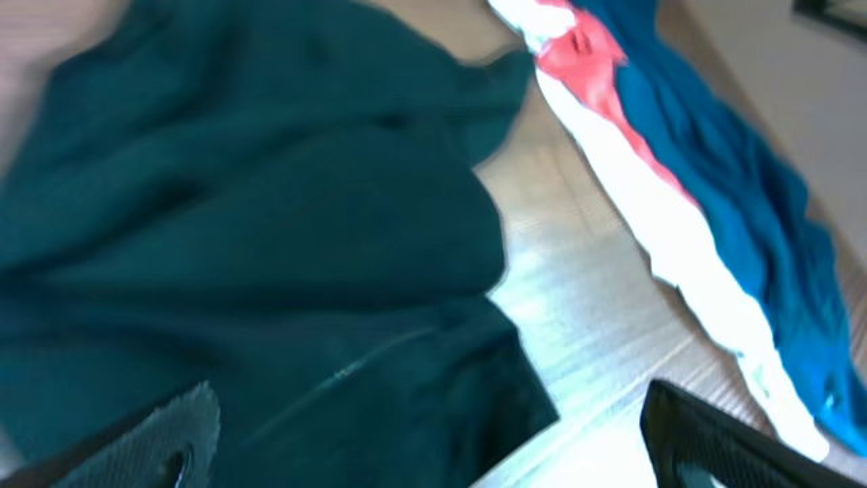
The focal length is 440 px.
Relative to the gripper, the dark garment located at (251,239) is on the left.
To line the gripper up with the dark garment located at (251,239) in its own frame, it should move 0.112 metres left and 0.043 metres down.
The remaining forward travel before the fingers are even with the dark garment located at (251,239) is 0.173 metres.
